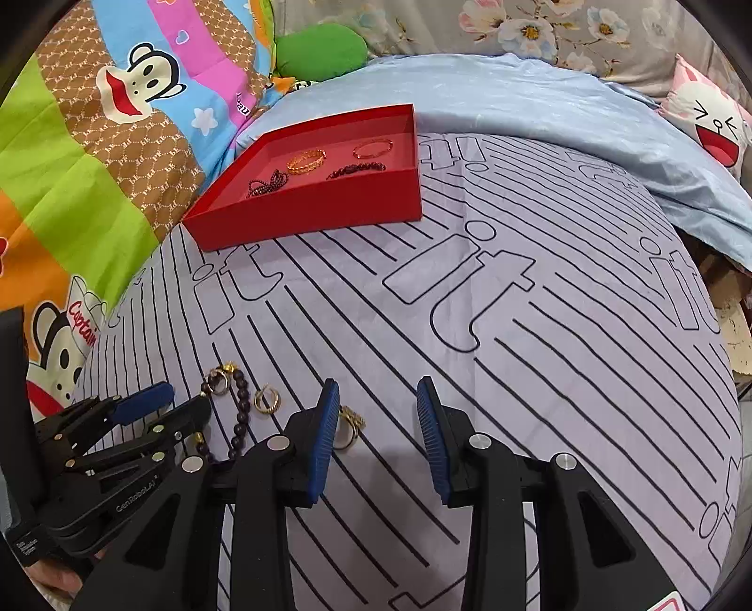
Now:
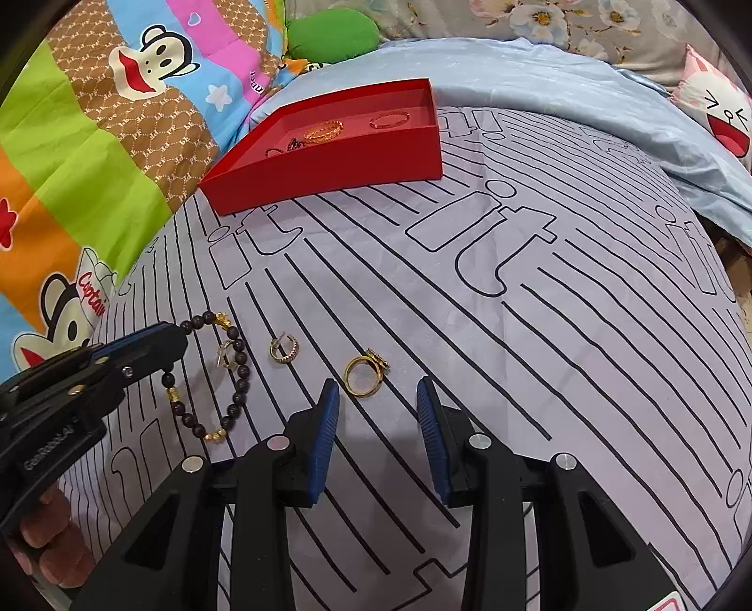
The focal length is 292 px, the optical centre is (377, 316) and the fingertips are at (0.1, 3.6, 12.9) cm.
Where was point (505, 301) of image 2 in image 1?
[477, 356]
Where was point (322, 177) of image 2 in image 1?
[302, 218]
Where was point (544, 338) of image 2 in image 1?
[514, 394]
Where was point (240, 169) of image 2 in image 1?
[222, 209]
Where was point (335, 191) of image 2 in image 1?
[315, 232]
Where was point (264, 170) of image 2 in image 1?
[246, 210]
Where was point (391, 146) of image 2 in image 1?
[371, 189]
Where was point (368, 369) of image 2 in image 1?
[346, 424]
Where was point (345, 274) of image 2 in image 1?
[323, 326]
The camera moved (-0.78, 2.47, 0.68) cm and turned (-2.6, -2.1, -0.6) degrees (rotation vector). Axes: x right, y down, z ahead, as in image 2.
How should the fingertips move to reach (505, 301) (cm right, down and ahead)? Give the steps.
In image 1: (477, 356)
Lens distortion: too large to triangulate
Depth by eye ~ 15.0 cm
Right of the camera ~ 7.1 cm
Down from the camera ~ -0.8 cm
Offset = (right, down, depth) - fingertips = (7.1, -0.8, 15.0) - (0.1, 3.6, 12.9) = (7.0, -4.4, 2.1) cm
Would closing now pinch that exact spot? no
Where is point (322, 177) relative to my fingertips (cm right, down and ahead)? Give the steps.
In image 1: (302, 218)
Lens distortion: too large to triangulate
Depth by eye ~ 23.2 cm
Right of the camera ~ -4.8 cm
Down from the camera ~ -12.2 cm
Offset = (right, down, depth) - fingertips = (-4.8, -12.2, 23.2) - (0.1, 3.6, 12.9) = (-4.9, -15.8, 10.3) cm
Would closing now pinch that exact spot? no
